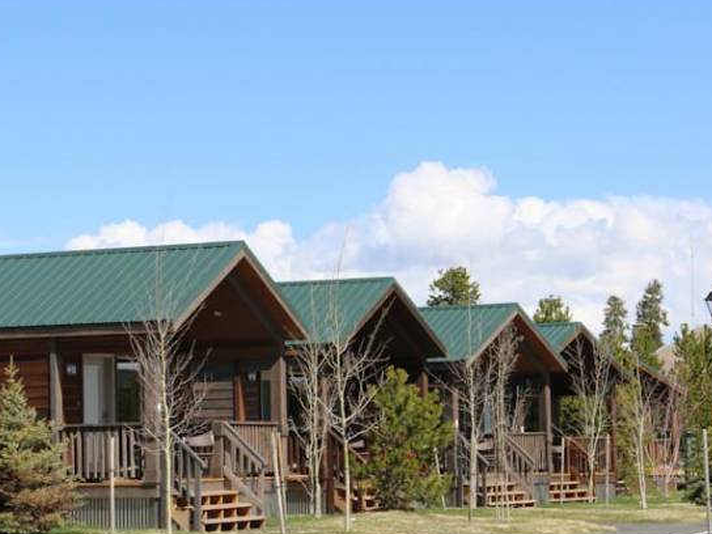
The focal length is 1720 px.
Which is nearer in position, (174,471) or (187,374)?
(174,471)

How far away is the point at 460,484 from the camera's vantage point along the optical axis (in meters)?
41.1

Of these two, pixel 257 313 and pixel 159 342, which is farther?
pixel 257 313

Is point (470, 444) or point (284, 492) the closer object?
point (284, 492)

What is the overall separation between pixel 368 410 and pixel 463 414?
208 inches

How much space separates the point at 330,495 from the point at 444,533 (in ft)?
27.5

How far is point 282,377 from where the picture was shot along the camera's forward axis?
34368 millimetres

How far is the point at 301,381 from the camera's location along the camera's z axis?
38457 mm

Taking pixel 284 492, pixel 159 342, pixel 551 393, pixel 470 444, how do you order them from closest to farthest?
1. pixel 159 342
2. pixel 284 492
3. pixel 470 444
4. pixel 551 393

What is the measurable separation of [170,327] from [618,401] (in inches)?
1087

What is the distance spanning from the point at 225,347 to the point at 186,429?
2.16 metres

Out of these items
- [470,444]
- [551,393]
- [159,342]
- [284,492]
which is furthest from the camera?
[551,393]

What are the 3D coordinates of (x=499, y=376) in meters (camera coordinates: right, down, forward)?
(3.55, 2.71, 42.53)

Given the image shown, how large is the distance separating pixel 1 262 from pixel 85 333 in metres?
4.30

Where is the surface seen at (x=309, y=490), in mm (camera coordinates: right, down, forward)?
(-975, 4682, 36040)

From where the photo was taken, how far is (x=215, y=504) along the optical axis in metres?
30.6

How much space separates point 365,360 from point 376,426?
3625mm

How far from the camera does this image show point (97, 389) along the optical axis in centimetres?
3362

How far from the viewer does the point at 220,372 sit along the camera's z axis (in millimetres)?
37926

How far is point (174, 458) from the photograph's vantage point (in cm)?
3019

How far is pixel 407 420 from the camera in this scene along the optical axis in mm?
36320

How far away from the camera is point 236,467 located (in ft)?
106

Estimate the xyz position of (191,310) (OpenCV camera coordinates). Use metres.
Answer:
(-2.81, 0.75, 29.44)
